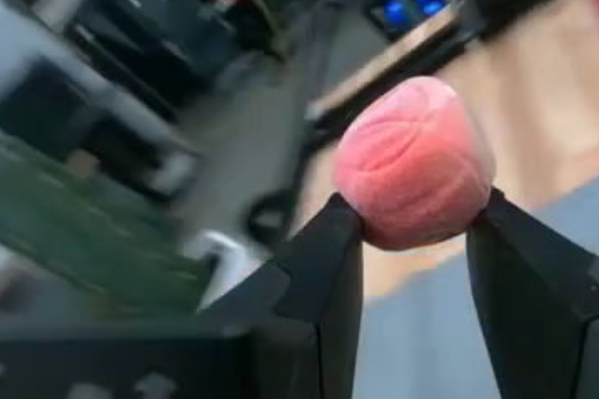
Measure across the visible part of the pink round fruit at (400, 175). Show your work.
Physical span ≈ 2.8 cm
Endpoints: (350, 205), (478, 130)
Span in the image = sqrt((478 - 350)^2 + (205 - 130)^2) = 148 px
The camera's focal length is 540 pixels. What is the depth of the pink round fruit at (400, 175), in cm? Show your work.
Distance from the camera = focal length * physical span / span in the image = 540 * 2.8 / 148 = 10.2 cm
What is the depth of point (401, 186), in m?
0.096
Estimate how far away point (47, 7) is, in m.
4.870
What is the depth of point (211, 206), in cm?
387.6
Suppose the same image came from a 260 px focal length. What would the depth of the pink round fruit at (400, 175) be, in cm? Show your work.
Distance from the camera = focal length * physical span / span in the image = 260 * 2.8 / 148 = 4.9 cm
